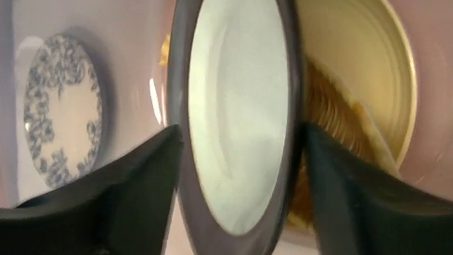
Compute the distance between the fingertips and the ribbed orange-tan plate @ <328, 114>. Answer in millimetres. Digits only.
58

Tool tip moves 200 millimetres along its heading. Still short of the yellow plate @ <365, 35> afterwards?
nope

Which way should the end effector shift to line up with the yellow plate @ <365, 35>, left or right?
right

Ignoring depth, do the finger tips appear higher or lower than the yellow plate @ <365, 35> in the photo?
lower

